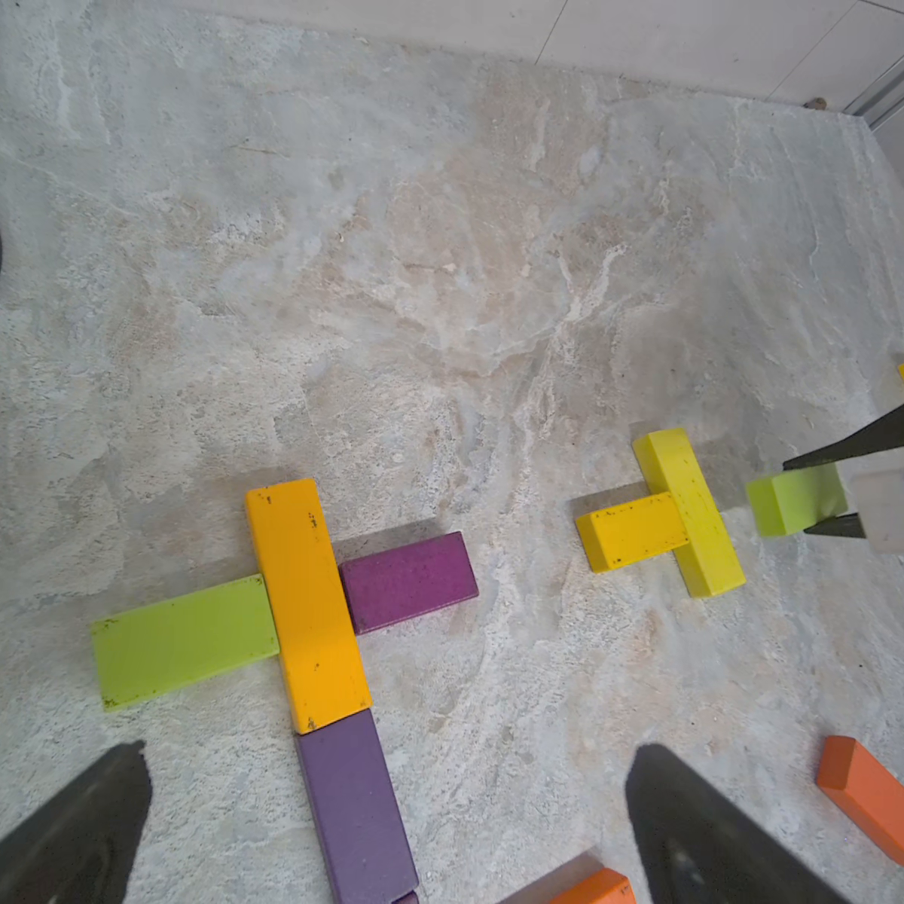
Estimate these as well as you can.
The length of the purple block at (409, 583) is what? Use a full sentence.
Answer:
The maximum extent of the purple block at (409, 583) is roughly 2.2in.
